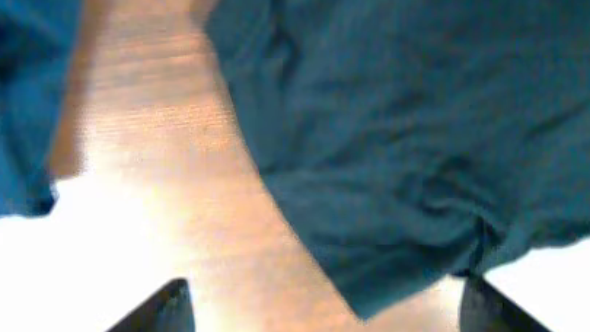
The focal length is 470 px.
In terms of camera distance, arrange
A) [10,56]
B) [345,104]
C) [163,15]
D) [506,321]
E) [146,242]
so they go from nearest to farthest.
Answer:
[506,321], [10,56], [163,15], [345,104], [146,242]

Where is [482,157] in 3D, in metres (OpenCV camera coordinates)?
(0.113, -0.005, 0.276)

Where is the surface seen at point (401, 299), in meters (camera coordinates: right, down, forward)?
(0.070, 0.087, 0.312)

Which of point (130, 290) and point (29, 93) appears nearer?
point (29, 93)

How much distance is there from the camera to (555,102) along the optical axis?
26.2 cm

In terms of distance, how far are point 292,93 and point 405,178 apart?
8.5 cm

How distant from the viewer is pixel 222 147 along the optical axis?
0.27 metres

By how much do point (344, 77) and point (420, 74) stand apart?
0.138 ft

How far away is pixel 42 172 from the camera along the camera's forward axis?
0.24 m

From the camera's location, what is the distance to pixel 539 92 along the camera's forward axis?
25.9 centimetres

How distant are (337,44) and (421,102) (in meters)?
0.06

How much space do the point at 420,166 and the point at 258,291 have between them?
0.13 m

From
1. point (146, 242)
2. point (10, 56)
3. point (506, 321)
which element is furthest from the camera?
point (146, 242)

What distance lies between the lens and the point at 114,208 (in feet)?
0.92

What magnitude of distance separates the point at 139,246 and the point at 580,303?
30.5cm

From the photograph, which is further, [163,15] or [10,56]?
[163,15]

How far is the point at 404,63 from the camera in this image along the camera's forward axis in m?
0.25

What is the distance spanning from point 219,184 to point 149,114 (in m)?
0.06

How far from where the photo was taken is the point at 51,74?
8.48 inches

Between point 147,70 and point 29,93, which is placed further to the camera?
point 147,70

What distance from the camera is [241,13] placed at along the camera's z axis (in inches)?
9.27

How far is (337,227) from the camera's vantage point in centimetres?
29.2

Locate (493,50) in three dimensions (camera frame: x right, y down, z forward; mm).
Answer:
(109, -64, 248)
